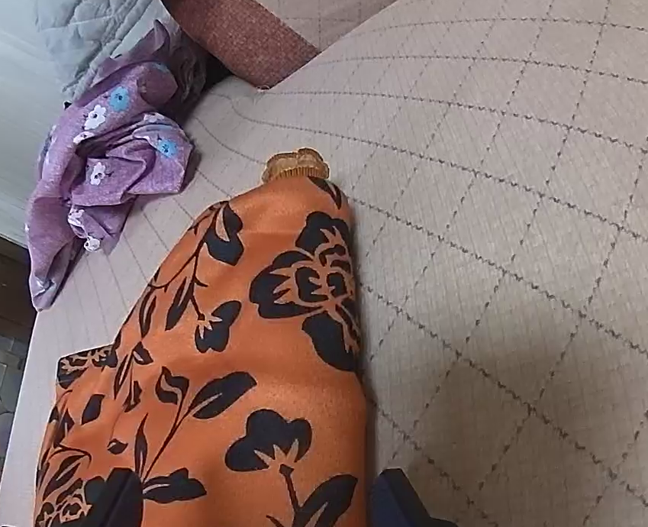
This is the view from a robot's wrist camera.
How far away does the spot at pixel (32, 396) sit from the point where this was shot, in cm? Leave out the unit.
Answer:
52.4
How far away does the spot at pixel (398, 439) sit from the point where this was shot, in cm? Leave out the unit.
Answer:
15.7
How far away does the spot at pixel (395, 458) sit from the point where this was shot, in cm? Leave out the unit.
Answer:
15.4
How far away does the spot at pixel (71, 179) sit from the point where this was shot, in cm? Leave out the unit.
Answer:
42.1
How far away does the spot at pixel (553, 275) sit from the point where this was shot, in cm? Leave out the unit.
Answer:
14.7
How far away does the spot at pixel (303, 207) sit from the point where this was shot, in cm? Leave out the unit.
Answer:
20.1
